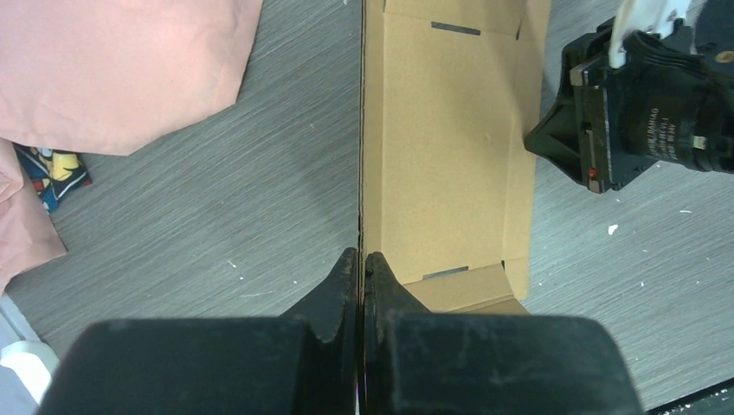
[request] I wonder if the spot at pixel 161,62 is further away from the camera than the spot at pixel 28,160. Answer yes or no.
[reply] no
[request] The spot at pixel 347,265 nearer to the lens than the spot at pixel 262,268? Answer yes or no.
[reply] yes
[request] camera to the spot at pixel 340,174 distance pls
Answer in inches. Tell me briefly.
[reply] The depth is 14.0 in.
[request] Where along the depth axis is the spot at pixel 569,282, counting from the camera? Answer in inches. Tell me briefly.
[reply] Around 14.1 in.
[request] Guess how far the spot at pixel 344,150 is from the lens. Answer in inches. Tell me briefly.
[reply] Depth: 13.8 in.
